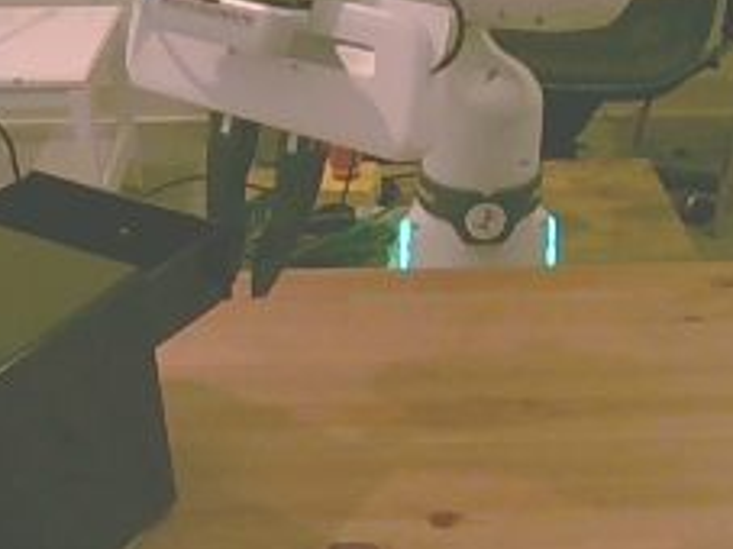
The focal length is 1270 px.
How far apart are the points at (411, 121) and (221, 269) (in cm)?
15.9
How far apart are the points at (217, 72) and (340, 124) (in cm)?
8.7
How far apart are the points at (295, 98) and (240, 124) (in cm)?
4.7
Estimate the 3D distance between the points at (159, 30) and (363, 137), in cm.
15.2
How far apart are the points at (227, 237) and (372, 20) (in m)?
0.159
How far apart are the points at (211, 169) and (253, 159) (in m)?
0.025
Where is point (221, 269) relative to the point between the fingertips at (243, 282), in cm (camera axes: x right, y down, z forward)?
-1.3, -0.8, 0.1
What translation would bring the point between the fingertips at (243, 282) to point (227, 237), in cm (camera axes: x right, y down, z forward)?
-0.9, -2.6, -0.5
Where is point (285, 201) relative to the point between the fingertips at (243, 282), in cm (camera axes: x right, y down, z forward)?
2.5, -4.2, -4.0
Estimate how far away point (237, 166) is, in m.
0.721
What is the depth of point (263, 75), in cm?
68.7
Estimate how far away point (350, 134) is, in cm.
66.0
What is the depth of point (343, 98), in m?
0.659
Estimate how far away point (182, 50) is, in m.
0.718
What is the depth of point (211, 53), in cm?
70.6
